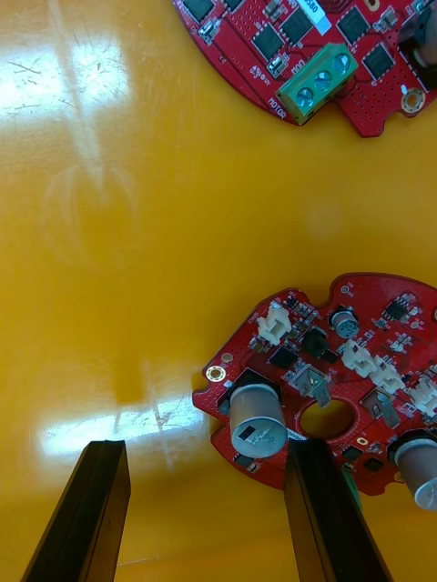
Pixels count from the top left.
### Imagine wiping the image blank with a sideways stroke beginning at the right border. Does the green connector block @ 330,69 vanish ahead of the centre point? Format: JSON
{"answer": "yes"}

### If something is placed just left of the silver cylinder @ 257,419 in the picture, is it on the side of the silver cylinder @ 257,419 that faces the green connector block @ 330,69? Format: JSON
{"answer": "no"}

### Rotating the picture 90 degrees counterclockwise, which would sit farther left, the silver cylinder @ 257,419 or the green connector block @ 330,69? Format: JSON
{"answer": "the green connector block"}

